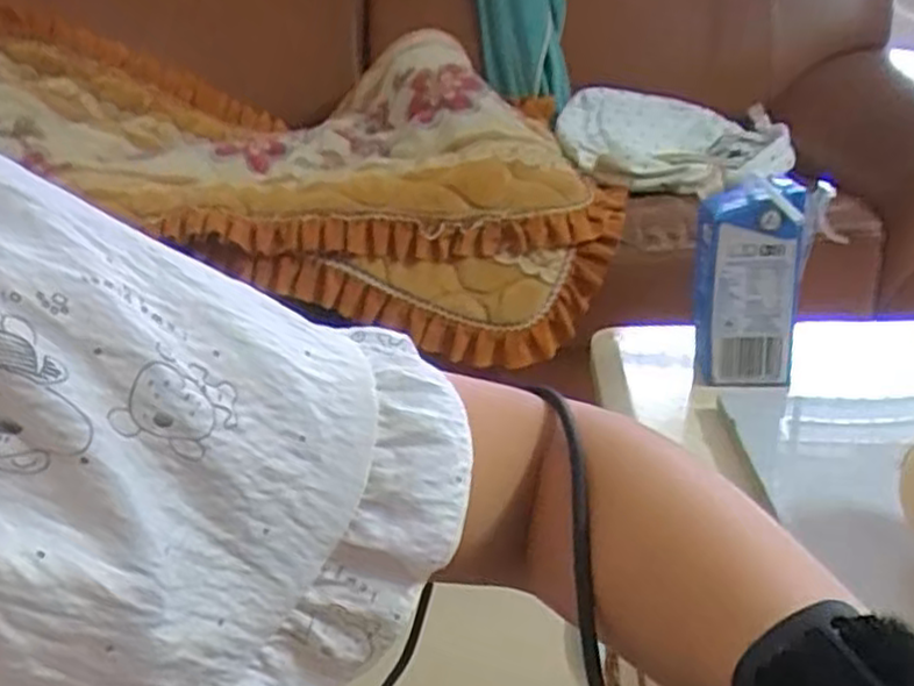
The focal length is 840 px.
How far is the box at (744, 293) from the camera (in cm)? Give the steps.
Edges: (752, 181), (747, 386)
True span ≈ 11.2 cm
Span in pixels = sqrt((752 - 747)^2 + (386 - 181)^2) = 205 px
Depth = focal length * true span / span in pixels = 840 * 11.2 / 205 = 45.9 cm
